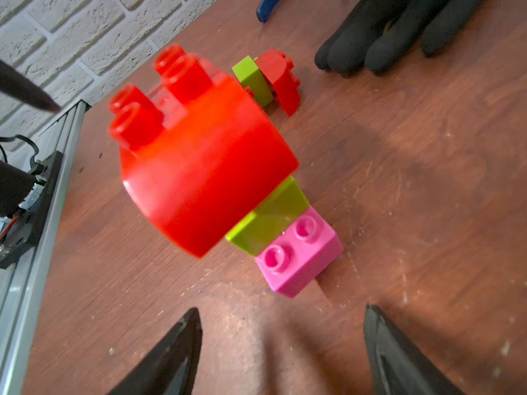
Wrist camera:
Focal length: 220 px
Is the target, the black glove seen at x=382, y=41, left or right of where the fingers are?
right
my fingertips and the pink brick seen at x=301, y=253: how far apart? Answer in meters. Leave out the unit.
0.033
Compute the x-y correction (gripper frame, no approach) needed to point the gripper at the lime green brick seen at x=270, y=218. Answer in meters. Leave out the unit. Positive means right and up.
-0.006, 0.044
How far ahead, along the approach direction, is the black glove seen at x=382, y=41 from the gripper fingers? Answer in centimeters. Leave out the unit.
11.4
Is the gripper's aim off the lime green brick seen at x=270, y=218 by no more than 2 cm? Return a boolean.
False
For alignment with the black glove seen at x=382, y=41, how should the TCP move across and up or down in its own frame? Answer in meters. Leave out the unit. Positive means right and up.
0.065, 0.107
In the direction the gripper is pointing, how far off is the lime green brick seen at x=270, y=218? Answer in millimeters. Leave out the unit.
6
